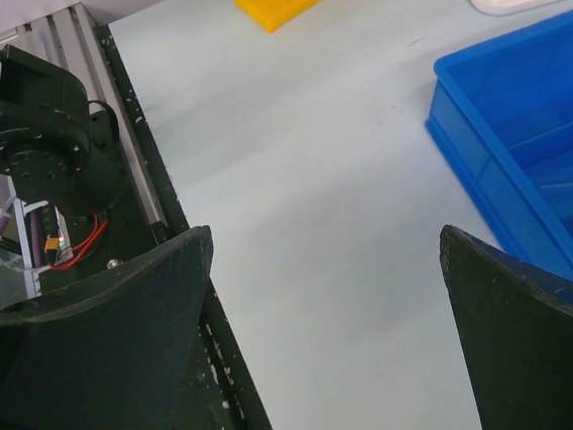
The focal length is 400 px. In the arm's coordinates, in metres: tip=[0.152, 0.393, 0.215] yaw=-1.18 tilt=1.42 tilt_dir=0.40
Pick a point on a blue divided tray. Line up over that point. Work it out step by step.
Blue divided tray: at (537, 122)
Spot straight below the gripper: (348, 334)
Gap right in the image ≈ 0.195 m
Gap up in the image ≈ 0.195 m
Image right, in the arm's axes = (cos(yaw), sin(yaw)) = (cos(-1.18), sin(-1.18)) = (0.381, -0.925)
Image up, in the arm's axes = (-sin(yaw), cos(yaw)) = (0.925, 0.381)
Move = gap right × image right + gap up × image up = 0.195 × (0.381, -0.925) + 0.195 × (0.925, 0.381) = (0.255, -0.106) m
Goal = tip + move = (0.152, 0.393) + (0.255, -0.106) = (0.407, 0.287) m
Length of the move = √(0.255² + (-0.106)²) = 0.276 m
Lined up before moving (within 0.02 m)? 0.276 ≥ 0.02, so no
